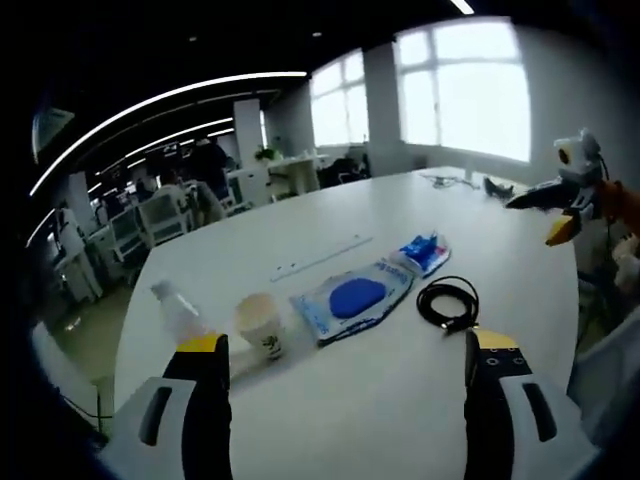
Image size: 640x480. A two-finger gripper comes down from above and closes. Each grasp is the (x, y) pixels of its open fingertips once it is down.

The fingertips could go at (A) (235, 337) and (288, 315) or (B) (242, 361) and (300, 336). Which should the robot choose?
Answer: A

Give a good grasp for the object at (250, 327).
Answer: [[234, 337], [286, 313]]

